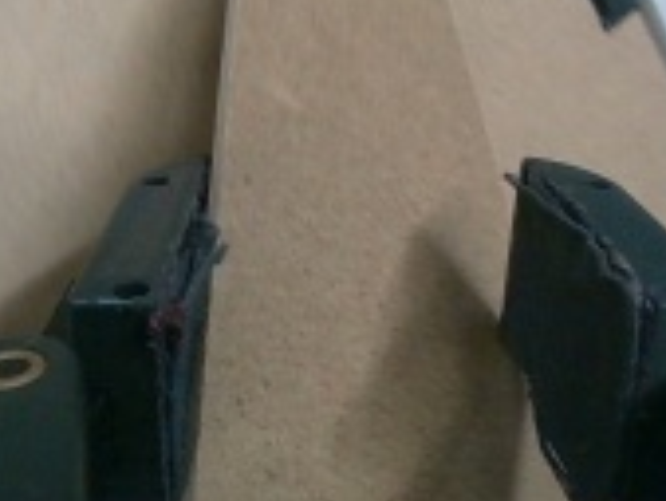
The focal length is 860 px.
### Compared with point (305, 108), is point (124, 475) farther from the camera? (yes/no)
No

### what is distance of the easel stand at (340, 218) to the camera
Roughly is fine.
Looks like 10 centimetres.

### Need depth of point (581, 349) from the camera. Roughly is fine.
I'd estimate 9 centimetres.

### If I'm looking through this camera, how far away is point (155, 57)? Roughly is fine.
Depth: 15 centimetres.

